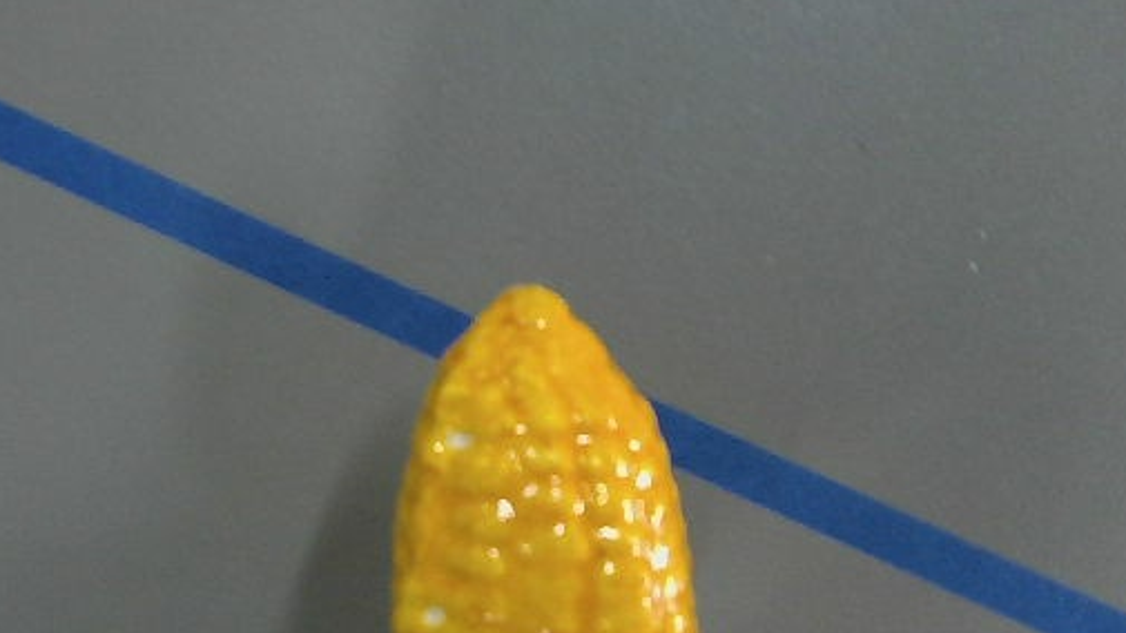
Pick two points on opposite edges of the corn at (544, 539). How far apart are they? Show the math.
Real size ≈ 4.1 cm
Edges: (395, 539), (685, 539)
Size in the image = 685 - 395 = 290 px
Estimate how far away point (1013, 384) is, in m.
0.19
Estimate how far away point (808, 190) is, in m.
0.19
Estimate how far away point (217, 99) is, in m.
0.19
